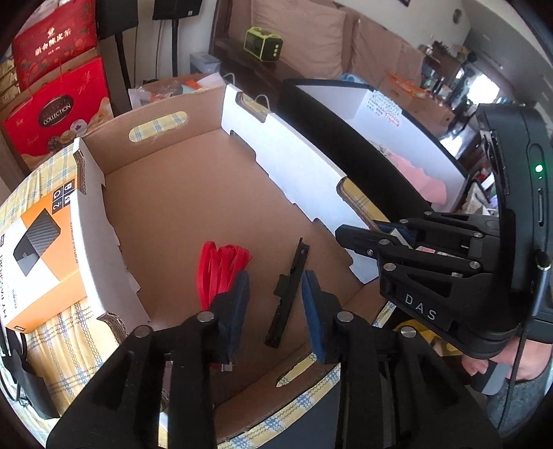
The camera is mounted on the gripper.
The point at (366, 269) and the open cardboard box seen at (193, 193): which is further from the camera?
the open cardboard box seen at (193, 193)
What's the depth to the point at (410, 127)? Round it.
40 centimeters
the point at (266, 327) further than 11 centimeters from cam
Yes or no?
yes
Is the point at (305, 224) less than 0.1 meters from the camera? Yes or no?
no
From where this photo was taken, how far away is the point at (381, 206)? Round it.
26 centimeters
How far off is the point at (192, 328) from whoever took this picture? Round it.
7 centimeters
